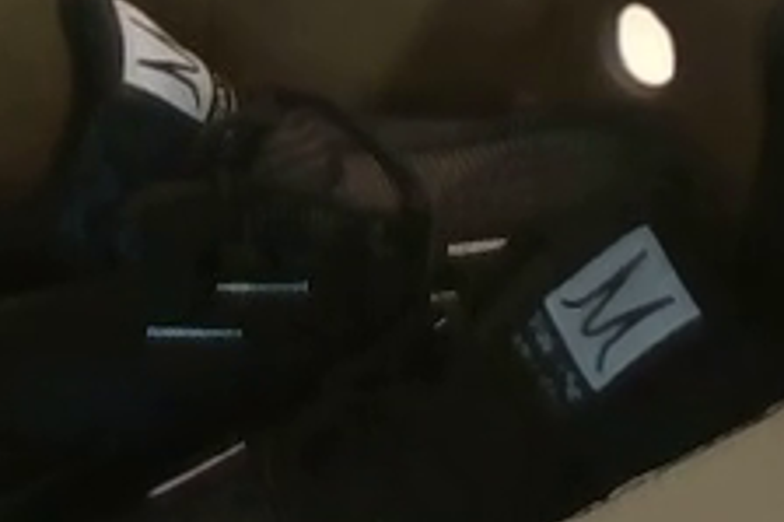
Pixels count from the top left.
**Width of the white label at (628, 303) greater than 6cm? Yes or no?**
no

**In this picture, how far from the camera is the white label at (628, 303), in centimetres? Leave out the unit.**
48.2

